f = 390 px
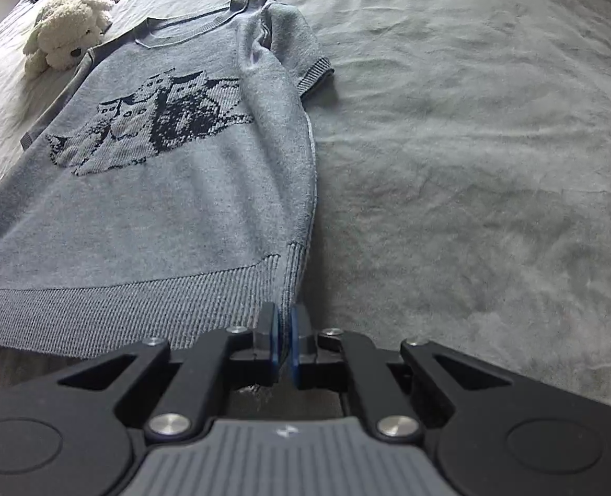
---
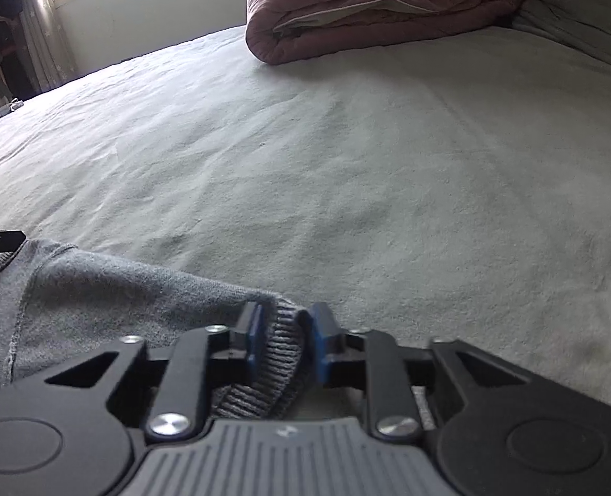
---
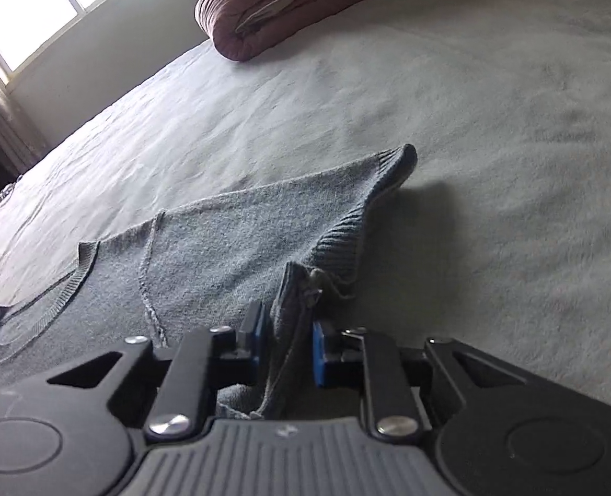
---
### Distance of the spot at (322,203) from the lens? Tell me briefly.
The spot at (322,203) sits about 8.9in away.

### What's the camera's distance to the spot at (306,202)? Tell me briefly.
That's 9.2in.

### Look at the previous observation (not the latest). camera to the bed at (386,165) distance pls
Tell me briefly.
Roughly 10.1in.

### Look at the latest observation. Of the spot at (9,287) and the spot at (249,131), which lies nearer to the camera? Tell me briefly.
The spot at (249,131).

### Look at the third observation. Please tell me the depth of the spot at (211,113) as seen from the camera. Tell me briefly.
Its depth is about 17.9in.

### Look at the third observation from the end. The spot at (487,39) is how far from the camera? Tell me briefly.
I'd estimate 14.6in.

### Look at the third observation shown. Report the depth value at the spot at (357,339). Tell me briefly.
It's 3.8in away.

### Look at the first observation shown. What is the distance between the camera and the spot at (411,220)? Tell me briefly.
The camera is 11.5in from the spot at (411,220).

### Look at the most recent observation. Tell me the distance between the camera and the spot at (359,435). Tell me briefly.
The camera is 2.2in from the spot at (359,435).

